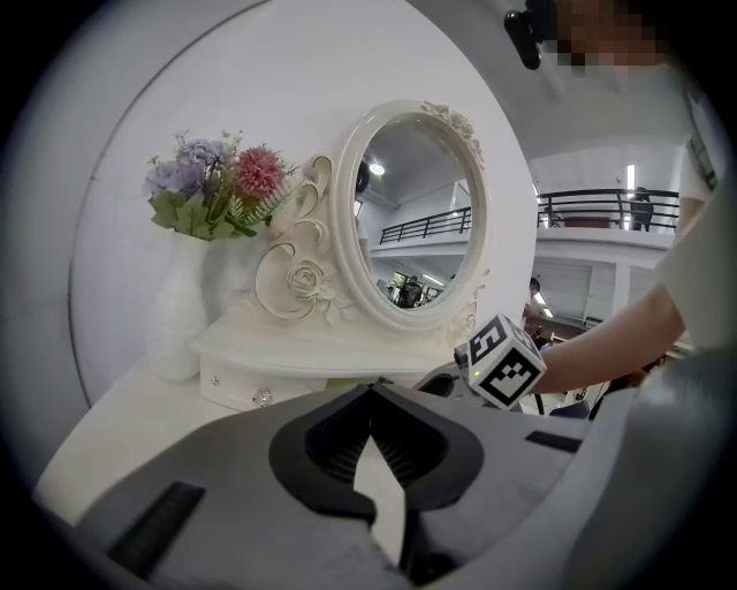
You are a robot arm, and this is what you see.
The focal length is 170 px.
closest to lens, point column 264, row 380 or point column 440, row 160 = Point column 264, row 380
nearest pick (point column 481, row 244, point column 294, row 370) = Point column 294, row 370
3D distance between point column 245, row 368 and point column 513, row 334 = 29 cm
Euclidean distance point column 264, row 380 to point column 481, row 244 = 67 cm
